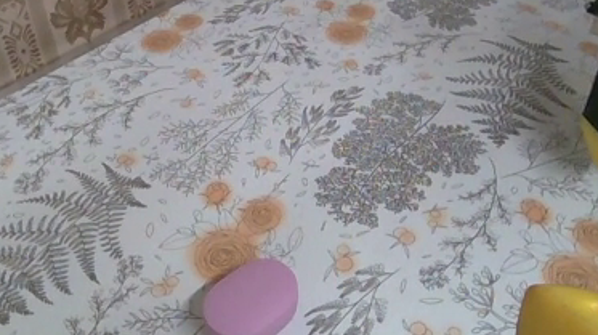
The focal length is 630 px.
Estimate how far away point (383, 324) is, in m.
0.367
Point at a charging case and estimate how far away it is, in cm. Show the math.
Position in the image: (252, 305)
Endpoints: (207, 332), (295, 279)
Apparent size = √((295 − 207)² + (332 − 279)²) = 103 px
Real size ≈ 5.9 cm
Depth = focal length × real size ÷ apparent size = 630 × 5.9 ÷ 103 = 36.1 cm
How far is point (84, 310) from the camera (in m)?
0.386
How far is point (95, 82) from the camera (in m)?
0.571
